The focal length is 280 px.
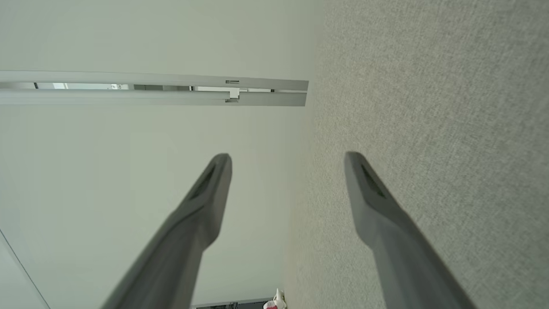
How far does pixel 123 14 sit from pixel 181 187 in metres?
0.519

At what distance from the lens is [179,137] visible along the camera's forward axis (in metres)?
0.822

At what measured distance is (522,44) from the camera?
0.113 meters

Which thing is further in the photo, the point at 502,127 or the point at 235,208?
the point at 235,208

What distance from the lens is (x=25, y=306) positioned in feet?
3.966

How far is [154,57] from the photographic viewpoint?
69.0 centimetres

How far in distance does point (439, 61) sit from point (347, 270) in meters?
0.214

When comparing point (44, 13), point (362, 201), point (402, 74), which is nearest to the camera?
point (362, 201)

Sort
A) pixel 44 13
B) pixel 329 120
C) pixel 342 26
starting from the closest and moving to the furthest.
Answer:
1. pixel 342 26
2. pixel 329 120
3. pixel 44 13

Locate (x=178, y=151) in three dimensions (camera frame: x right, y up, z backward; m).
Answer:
(-0.285, 0.008, -0.848)

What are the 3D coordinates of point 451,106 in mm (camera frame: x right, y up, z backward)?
(98, 26, -153)

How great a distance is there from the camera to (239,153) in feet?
2.865

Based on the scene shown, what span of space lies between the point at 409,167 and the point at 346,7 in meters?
0.180

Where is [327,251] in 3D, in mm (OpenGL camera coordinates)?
(63, -114, -341)

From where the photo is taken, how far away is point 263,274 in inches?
48.04

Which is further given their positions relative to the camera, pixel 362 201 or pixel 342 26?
pixel 342 26

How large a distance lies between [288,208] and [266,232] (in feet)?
0.461

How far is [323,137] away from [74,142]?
0.768 m

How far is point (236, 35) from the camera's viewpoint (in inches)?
26.89

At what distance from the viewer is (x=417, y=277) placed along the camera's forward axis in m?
0.065

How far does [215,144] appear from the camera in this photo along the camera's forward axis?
846 mm

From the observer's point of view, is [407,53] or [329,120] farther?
[329,120]

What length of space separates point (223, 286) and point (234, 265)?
14.4 cm
